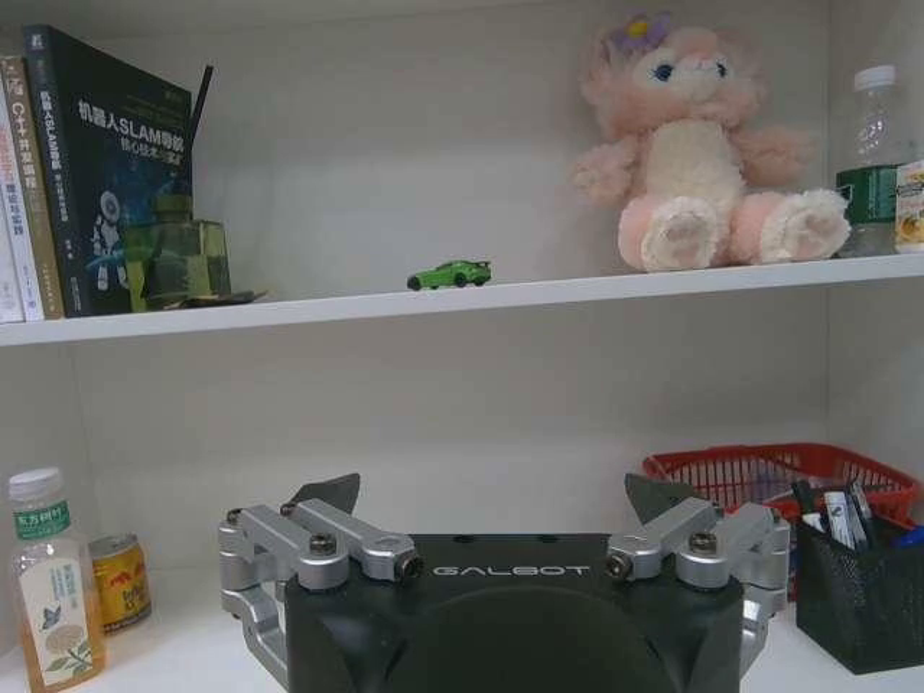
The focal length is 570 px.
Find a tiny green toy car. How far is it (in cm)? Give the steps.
Pixel: (448, 273)
Endpoints: (409, 278), (491, 270)
Apparent size = sqrt((491 - 409)^2 + (278 - 270)^2) = 82 px
True size: about 7.8 cm
Depth = focal length * true size / apparent size = 570 * 7.8 / 82 = 54.2 cm
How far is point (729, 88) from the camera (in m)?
0.564
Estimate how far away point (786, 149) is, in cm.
56.4
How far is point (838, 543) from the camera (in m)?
0.485
